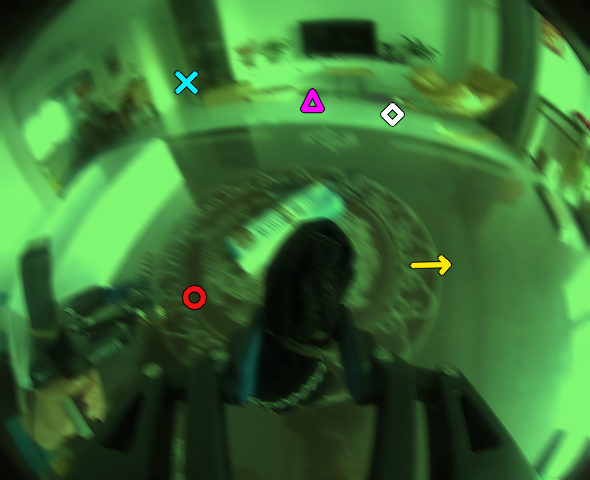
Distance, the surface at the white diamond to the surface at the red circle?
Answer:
Roughly 215 centimeters.
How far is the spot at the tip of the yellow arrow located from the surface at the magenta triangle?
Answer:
About 243 centimeters apart.
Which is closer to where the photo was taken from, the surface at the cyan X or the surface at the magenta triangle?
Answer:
The surface at the magenta triangle, I think.
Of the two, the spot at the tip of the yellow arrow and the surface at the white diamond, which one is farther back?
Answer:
It would be the surface at the white diamond.
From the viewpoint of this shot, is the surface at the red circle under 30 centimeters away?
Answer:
yep
